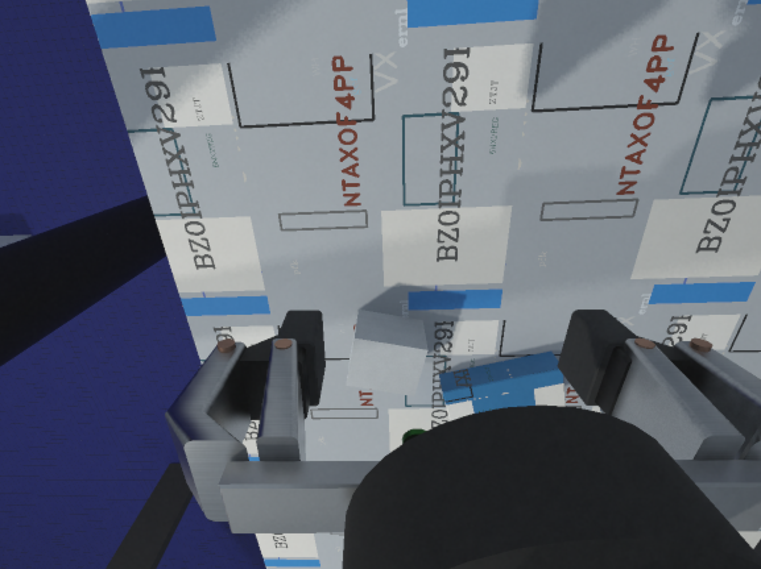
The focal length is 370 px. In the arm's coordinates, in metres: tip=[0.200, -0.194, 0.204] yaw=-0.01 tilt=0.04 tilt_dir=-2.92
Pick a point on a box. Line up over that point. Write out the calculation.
Box: at (504, 385)
Going straight down, the gripper lands at: (416, 229)
Offset right in the image ≈ 0.067 m
Offset up in the image ≈ -0.107 m
Image right, in the arm's axes = (cos(yaw), sin(yaw)) = (cos(-0.01), sin(-0.01)) = (1.000, -0.010)
Image up, in the arm's axes = (-sin(yaw), cos(yaw)) = (0.010, 1.000)
Move = offset right · image right + offset up · image up = 0.067 · (1.000, -0.010) + (-0.107) · (0.010, 1.000) = (0.066, -0.108) m
New position = tip + move = (0.200, -0.194) + (0.066, -0.108) = (0.266, -0.302) m
Distance to move = √(0.066² + (-0.108)²) = 0.127 m
Lined up already (within 0.02 m)? 0.127 ≥ 0.02, so no
